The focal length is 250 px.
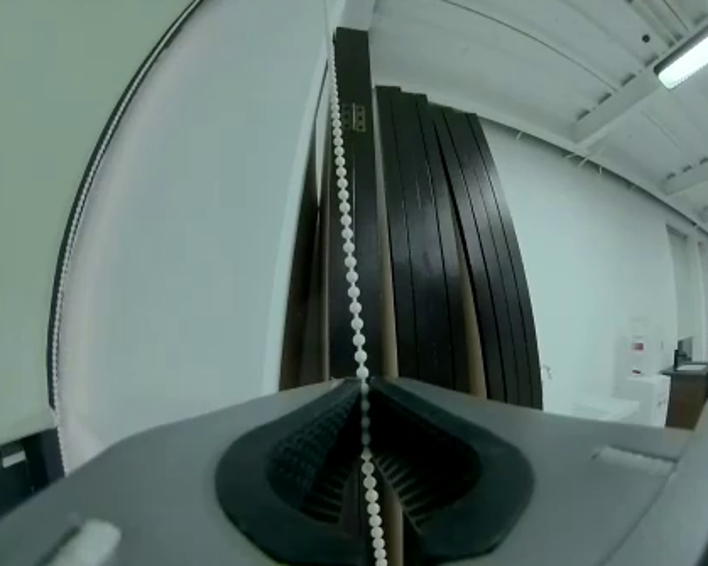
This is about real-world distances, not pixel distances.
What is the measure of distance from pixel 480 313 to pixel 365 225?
0.279 meters

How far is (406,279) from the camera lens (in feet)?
1.368

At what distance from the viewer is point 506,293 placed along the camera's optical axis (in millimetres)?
440

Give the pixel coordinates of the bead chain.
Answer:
[348, 235]

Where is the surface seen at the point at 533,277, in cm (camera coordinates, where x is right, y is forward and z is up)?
(119.9, 150.5, 1.4)

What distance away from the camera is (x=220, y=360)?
8.90 inches

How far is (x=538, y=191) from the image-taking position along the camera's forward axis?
5.369 ft

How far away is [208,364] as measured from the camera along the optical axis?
0.224 m

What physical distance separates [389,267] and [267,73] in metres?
0.336

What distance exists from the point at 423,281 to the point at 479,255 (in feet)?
0.413

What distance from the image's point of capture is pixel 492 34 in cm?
101.7

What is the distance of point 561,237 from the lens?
1.601m

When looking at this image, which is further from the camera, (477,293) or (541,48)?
(541,48)

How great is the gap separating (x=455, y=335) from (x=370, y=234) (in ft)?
0.806

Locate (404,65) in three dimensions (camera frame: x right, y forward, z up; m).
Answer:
(0.349, 1.373, 1.492)

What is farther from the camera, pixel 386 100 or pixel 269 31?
pixel 386 100

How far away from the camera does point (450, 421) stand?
0.071 metres

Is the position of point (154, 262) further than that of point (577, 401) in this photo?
No
